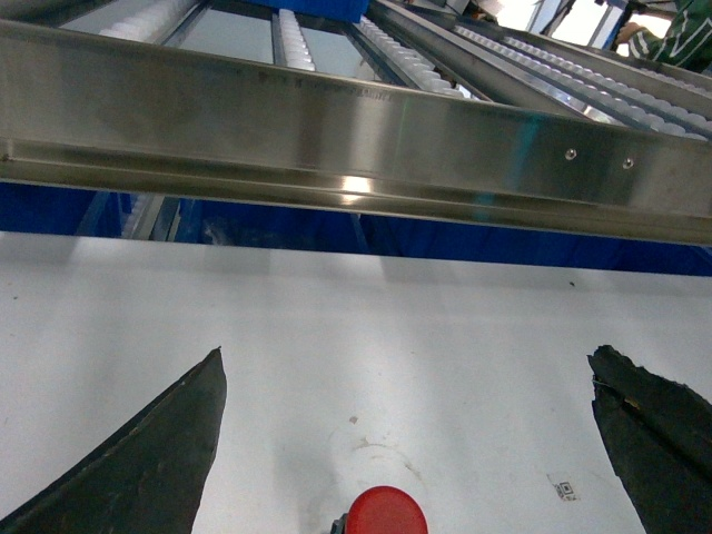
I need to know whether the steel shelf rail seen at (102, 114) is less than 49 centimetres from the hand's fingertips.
Yes
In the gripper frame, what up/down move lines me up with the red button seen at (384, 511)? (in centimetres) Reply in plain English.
The TCP, moving up or down in the end effector's frame to center on the red button seen at (384, 511), needs to go 12.3 centimetres down.
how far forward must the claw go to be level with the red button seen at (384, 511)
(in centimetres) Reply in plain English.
The remaining forward travel before the fingers are even with the red button seen at (384, 511) is 4.5 centimetres.
